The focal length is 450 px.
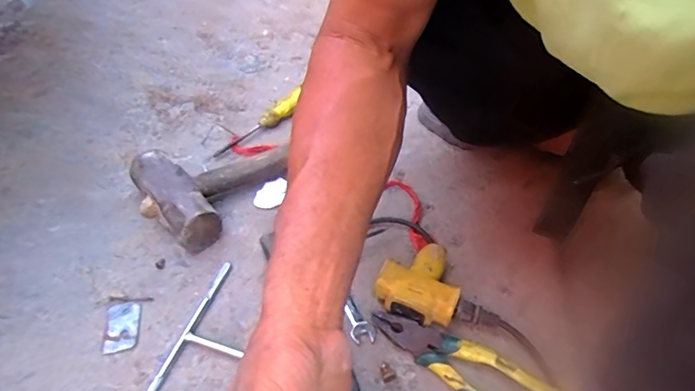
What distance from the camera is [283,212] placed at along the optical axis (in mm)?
330

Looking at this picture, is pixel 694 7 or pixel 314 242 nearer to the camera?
pixel 694 7

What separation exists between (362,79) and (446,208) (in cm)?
27.5

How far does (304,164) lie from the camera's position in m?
0.34

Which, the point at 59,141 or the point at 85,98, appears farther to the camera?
the point at 85,98

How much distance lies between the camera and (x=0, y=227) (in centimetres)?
56.0

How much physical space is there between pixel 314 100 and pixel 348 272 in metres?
0.14

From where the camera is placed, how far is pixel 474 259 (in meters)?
0.53

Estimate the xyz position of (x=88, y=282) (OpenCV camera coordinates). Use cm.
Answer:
(-28.9, 9.7, 50.8)

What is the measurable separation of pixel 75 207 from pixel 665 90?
0.62m

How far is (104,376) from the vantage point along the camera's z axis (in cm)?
43.6

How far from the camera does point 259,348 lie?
27.6cm

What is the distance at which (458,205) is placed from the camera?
58.5 cm

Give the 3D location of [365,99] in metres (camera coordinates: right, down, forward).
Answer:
(0.014, -0.076, 0.358)

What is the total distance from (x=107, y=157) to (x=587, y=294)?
652mm

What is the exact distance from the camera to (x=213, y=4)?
99.9 centimetres

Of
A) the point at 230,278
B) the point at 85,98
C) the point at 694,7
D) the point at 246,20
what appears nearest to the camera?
the point at 694,7

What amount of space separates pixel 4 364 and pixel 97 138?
34.9cm

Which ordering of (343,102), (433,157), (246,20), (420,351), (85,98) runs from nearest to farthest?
1. (343,102)
2. (420,351)
3. (433,157)
4. (85,98)
5. (246,20)

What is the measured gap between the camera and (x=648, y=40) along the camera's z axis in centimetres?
20.2

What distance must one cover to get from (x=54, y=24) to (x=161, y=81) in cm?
33.9

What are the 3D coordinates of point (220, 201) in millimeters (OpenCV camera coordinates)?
(-162, 8, 580)

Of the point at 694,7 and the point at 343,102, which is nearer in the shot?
the point at 694,7
